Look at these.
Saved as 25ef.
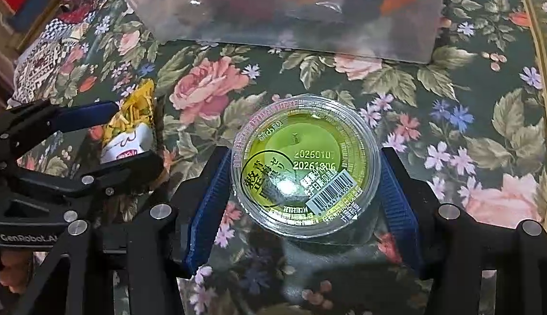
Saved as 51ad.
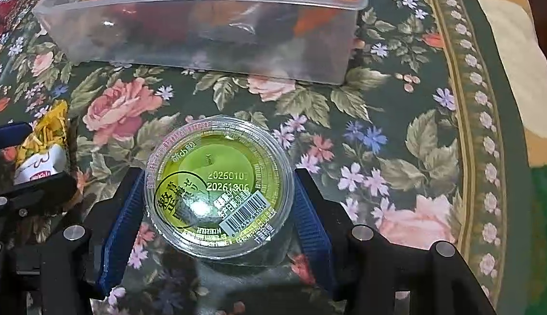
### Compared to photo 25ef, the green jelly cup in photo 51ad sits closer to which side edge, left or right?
left

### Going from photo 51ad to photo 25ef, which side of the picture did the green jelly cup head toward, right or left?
right

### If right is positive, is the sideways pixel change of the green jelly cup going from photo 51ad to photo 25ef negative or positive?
positive

